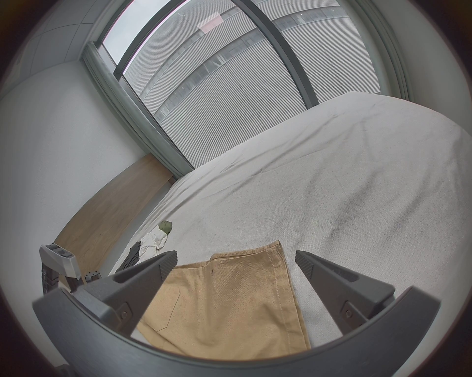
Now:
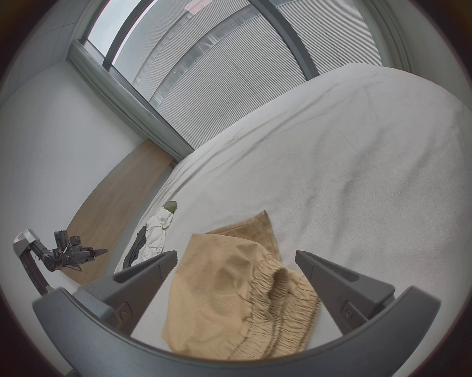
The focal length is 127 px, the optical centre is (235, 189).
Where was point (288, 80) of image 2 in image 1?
[289, 106]
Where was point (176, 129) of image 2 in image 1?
[178, 146]
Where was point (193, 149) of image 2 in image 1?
[193, 167]
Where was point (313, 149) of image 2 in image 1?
[305, 189]
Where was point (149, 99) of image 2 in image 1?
[155, 111]
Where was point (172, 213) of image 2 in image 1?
[167, 234]
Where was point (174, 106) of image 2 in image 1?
[178, 124]
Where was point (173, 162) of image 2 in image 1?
[172, 178]
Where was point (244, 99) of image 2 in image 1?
[245, 123]
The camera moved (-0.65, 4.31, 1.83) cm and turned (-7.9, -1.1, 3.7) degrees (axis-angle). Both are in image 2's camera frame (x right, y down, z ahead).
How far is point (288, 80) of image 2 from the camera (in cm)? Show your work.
In image 1: (289, 106)
Lens distortion: too large to triangulate
Depth ≈ 79.4 cm
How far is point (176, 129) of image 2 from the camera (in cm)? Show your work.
In image 1: (178, 146)
Lens distortion: too large to triangulate
Depth ≈ 127.0 cm
